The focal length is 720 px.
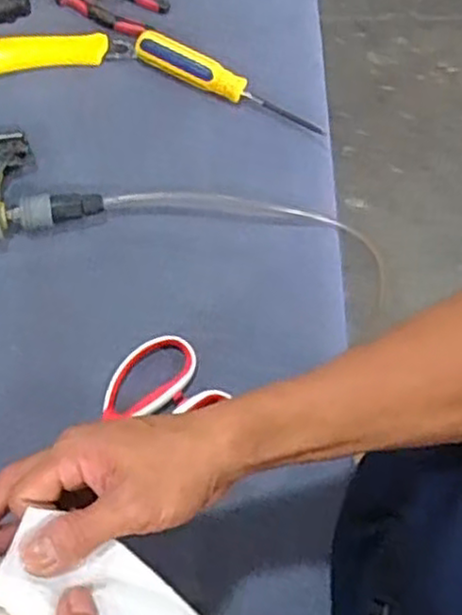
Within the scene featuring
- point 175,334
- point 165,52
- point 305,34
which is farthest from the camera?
point 305,34

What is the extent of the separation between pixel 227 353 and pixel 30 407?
165 mm

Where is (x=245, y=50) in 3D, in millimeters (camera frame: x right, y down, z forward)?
(15, -253, 685)

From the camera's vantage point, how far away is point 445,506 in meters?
0.43

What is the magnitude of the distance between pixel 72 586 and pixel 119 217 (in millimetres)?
330

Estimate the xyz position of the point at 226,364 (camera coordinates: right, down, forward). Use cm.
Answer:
(-0.4, 4.5, 60.0)

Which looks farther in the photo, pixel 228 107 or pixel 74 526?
pixel 228 107

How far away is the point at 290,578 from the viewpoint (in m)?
0.57

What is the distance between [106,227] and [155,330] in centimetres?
10.3

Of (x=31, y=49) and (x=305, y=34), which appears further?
(x=305, y=34)

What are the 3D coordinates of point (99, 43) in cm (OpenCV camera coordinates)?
(-12.8, -25.9, 67.1)

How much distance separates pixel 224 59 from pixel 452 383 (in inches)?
16.19

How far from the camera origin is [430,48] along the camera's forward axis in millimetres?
1653

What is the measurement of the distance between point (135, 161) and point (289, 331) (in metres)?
0.22

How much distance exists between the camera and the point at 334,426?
0.40 metres

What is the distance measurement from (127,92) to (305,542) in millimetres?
425

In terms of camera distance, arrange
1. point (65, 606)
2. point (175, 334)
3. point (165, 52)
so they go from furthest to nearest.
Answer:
point (165, 52)
point (175, 334)
point (65, 606)

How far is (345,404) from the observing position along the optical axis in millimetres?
400

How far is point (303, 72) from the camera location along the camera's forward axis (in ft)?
2.30

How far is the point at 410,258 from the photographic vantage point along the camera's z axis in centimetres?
143.3

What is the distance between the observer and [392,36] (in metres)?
1.66

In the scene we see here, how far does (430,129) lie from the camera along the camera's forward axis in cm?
156.5
